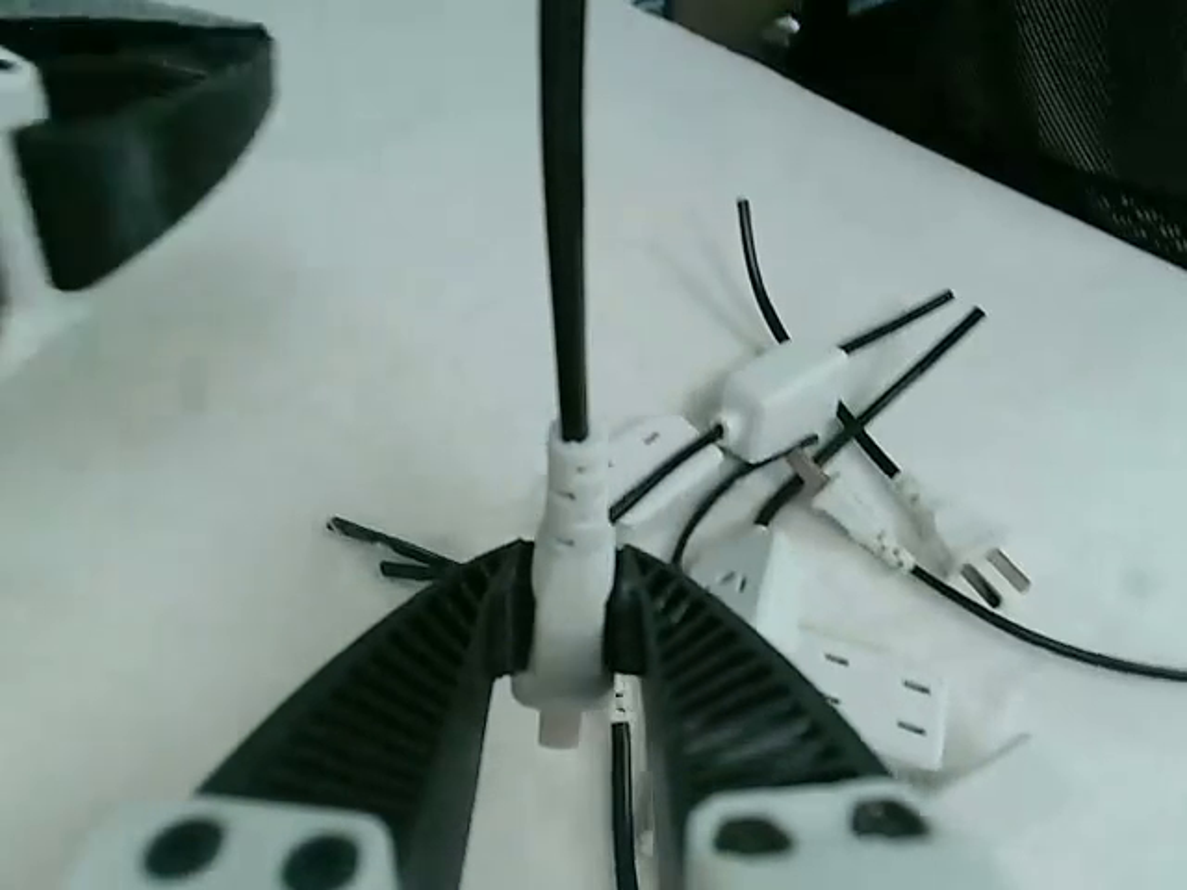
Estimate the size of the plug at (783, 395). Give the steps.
Real span ≈ 5.1 cm
Edges: (725, 427), (848, 361)
Apparent span = √((848 − 725)² + (427 − 361)²) = 140 px
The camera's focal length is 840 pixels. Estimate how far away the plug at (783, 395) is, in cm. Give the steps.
Depth = focal length × real span ÷ apparent span = 840 × 5.1 ÷ 140 = 30.6 cm
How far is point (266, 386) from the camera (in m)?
0.304
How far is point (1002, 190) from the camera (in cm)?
42.1
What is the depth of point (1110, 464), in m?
0.310
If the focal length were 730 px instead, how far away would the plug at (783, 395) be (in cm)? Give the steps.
Depth = focal length × real span ÷ apparent span = 730 × 5.1 ÷ 140 = 26.6 cm
